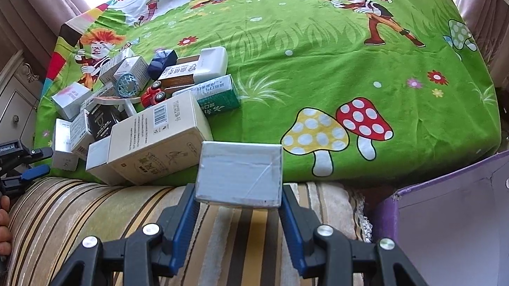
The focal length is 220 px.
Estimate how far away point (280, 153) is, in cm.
10.7
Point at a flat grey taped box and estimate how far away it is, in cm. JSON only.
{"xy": [239, 174], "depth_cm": 10.3}
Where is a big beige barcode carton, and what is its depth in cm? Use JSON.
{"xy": [159, 139], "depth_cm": 17.1}
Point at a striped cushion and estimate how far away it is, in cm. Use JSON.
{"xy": [243, 265], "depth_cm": 10.0}
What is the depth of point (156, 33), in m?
0.42
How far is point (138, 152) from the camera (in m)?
0.17
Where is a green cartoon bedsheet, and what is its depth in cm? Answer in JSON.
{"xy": [306, 62], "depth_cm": 25.1}
